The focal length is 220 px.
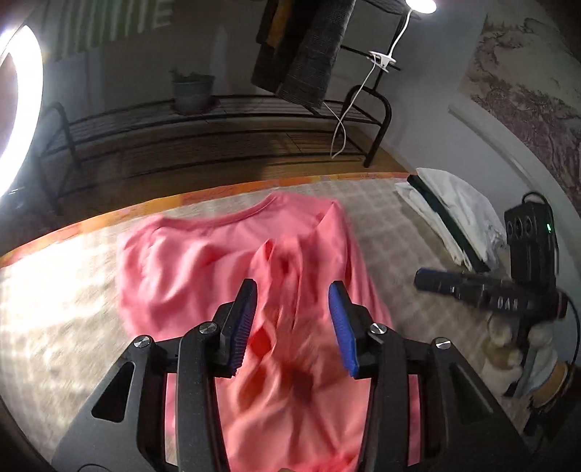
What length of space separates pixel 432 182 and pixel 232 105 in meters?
0.728

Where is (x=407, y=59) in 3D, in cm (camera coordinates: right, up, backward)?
(71.2, 105.0, -93.6)

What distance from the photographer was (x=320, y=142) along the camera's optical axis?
1164 millimetres

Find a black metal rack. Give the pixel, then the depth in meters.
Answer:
[218,123], 1.026 meters

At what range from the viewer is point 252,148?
963 mm

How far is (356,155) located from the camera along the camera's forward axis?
46.31 inches

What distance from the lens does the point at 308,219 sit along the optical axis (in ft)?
0.890

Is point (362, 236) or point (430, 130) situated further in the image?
point (430, 130)

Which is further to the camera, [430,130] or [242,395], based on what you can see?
[430,130]

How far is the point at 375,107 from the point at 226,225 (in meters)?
1.520

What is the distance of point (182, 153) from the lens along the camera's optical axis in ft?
2.715

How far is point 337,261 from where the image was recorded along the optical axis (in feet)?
0.739

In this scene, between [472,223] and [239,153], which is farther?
[239,153]

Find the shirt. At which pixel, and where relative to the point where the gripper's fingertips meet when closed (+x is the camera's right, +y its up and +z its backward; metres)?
[203,269], offset (-0.079, -0.001, -0.058)

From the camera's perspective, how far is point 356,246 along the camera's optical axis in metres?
0.243

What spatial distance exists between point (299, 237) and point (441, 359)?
0.620ft

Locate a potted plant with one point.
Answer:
[191, 91]

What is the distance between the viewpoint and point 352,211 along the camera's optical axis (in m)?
0.304

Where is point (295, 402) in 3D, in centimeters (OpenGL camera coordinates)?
(0.2, -13.1, -13.2)

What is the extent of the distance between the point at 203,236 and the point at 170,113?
0.640 metres
